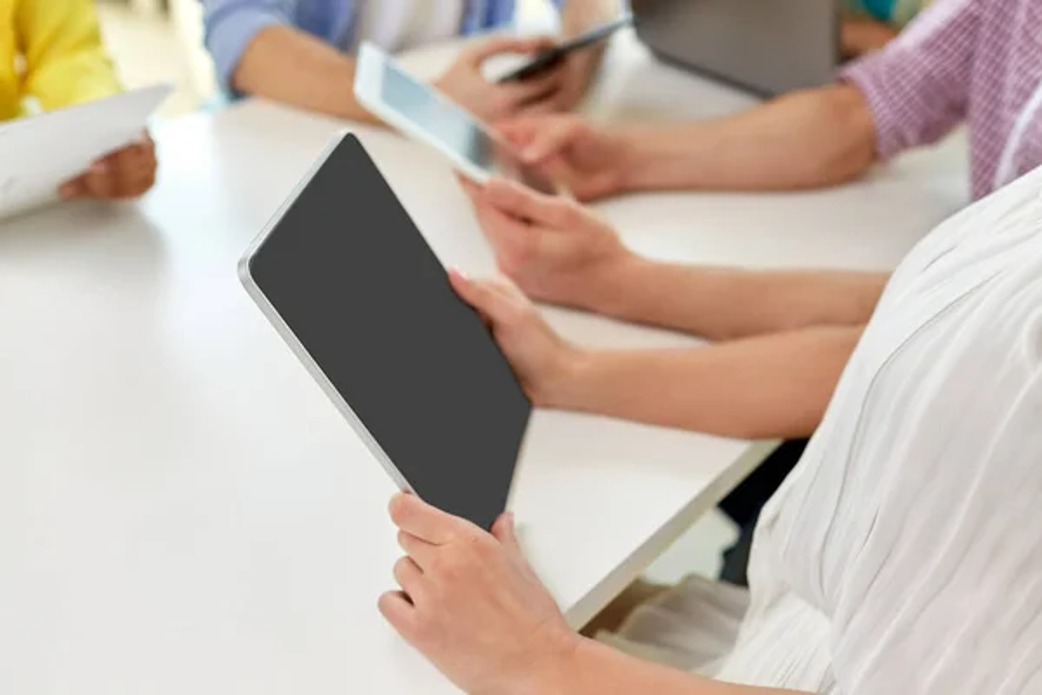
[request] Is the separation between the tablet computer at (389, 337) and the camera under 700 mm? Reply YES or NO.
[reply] NO
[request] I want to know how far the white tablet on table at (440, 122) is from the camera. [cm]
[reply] 139.2 cm
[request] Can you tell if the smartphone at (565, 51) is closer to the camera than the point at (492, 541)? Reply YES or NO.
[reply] NO
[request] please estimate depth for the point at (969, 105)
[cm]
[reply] 146.3 cm
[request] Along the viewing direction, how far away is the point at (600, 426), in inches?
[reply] 47.5 in
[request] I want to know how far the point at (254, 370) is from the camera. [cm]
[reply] 122.6 cm
